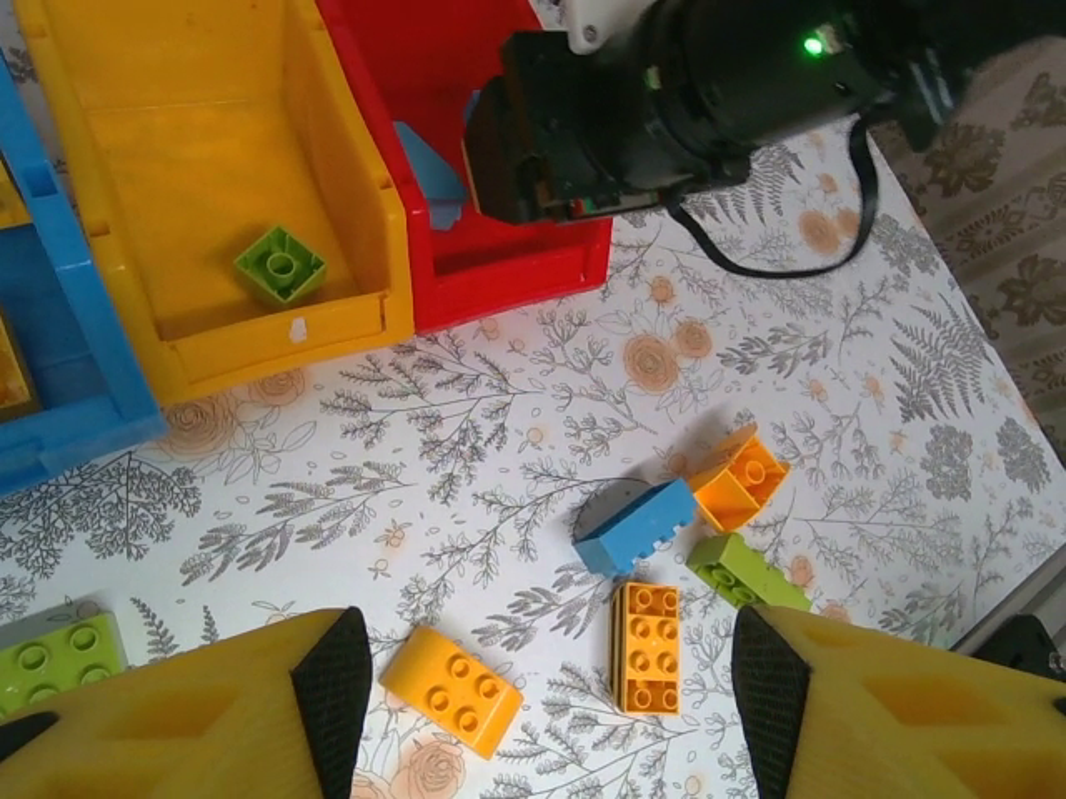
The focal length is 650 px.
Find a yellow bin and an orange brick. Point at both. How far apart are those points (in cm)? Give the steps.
Yellow bin: pixel (184, 150), depth ≈ 33.7 cm
Orange brick: pixel (450, 691), depth ≈ 28.9 cm
Offset in the image plane ≈ 30.0 cm
Depth offset = 33.7 - 28.9 = 4.8 cm
Straight-line distance = √(offset in the image plane² + depth offset²) = √(30.0² + 4.8²) = 30.4 cm
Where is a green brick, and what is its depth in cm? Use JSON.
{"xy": [280, 263], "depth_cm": 32.2}
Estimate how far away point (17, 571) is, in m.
0.259
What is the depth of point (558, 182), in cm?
23.7
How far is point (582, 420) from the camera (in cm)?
38.1
